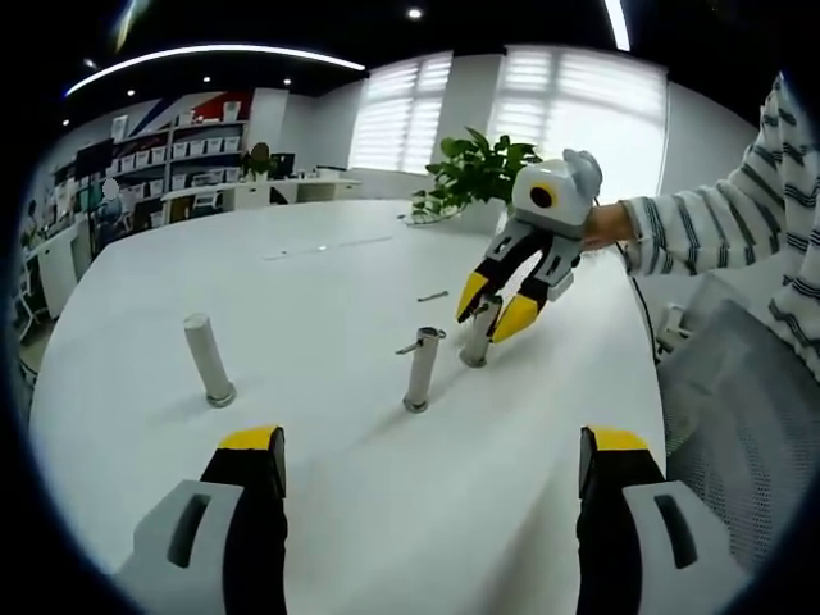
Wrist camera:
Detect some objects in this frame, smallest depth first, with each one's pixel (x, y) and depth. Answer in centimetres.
1. green potted plant: [477, 176], 77.1 cm
2. white window blind: [396, 123], 297.7 cm
3. white storage bin: [232, 174], 337.6 cm

